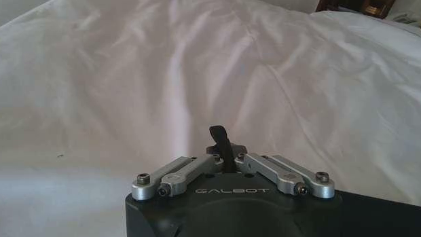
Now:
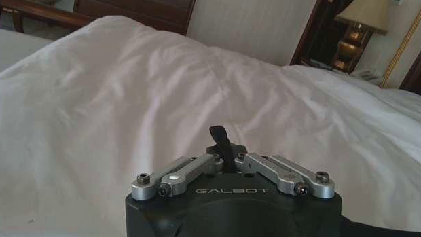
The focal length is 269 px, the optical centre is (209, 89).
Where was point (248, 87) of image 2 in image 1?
[277, 31]
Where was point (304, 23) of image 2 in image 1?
out of view
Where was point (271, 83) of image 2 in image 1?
[300, 27]
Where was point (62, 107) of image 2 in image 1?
[82, 48]
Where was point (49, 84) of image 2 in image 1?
[66, 27]
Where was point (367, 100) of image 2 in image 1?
[409, 41]
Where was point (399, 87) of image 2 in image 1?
out of view
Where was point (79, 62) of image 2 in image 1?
[96, 9]
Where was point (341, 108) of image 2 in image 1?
[381, 50]
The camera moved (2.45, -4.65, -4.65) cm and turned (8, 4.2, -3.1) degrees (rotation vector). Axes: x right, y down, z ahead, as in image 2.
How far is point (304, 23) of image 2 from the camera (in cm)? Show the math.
Match in image 1: out of view, so can't triangulate
Depth by eye ~ 360.9 cm
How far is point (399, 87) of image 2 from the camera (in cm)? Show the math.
Match in image 1: out of view, so can't triangulate
Depth by eye ~ 203.7 cm
